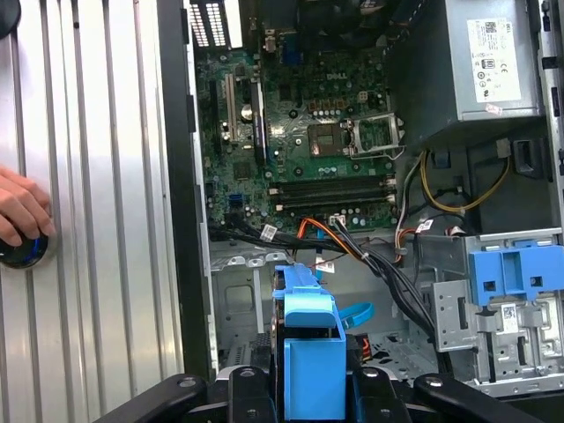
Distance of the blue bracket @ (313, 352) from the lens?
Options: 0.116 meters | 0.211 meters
0.116 meters
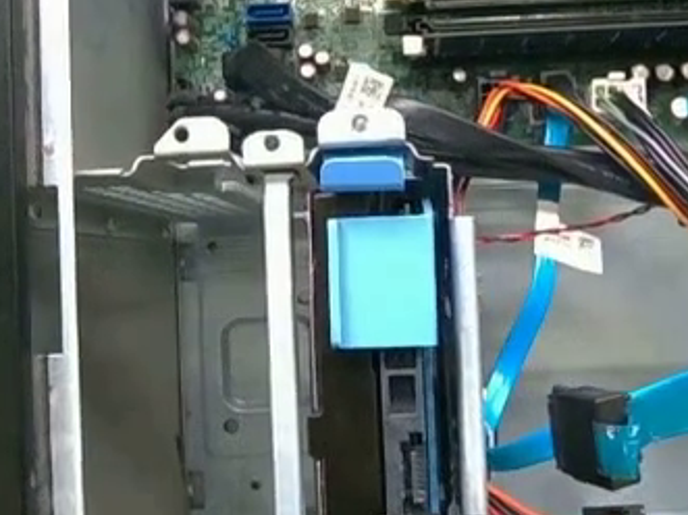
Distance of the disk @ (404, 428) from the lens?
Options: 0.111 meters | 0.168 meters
0.168 meters
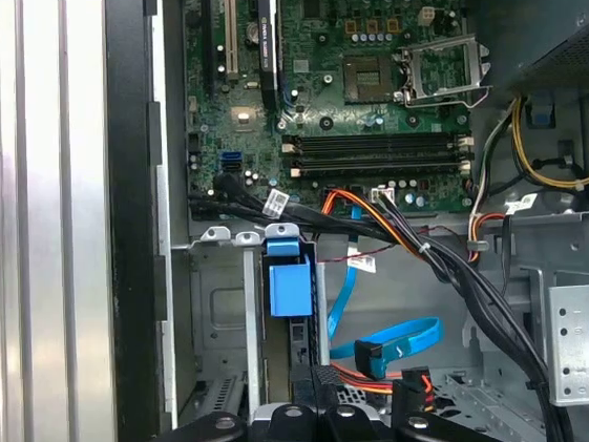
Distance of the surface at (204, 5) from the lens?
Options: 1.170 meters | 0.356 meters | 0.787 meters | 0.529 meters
0.356 meters
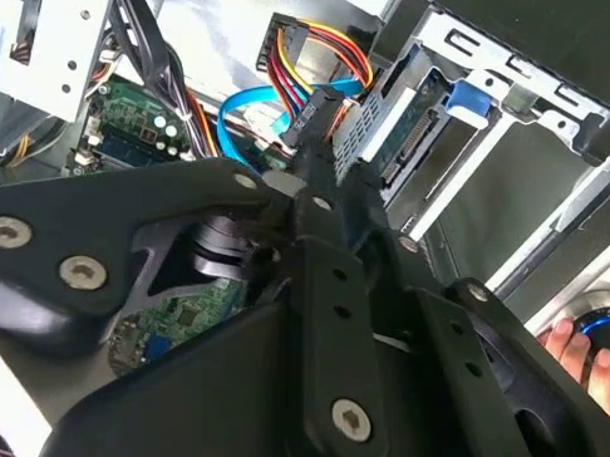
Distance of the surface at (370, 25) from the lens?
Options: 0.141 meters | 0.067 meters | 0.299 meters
0.299 meters
